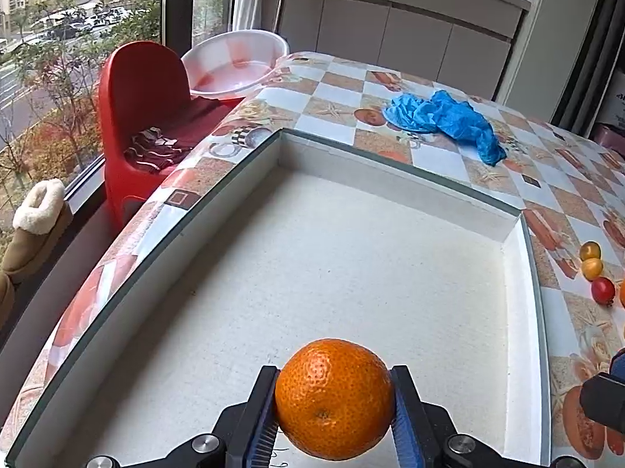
- I'm about to grab the orange at pixel 336,401. How wide is it (cm)?
- approx. 3.6 cm
- Length of the straight line joining the small pale round fruit at pixel 589,251 and the orange at pixel 336,401 (cm)?
- approx. 31.5 cm
- Of the small pale round fruit at pixel 589,251 and the orange at pixel 336,401, which sits deeper in the scene?
- the small pale round fruit
- At what distance from the camera does the white tray appear (cm)?
- approx. 24.3 cm
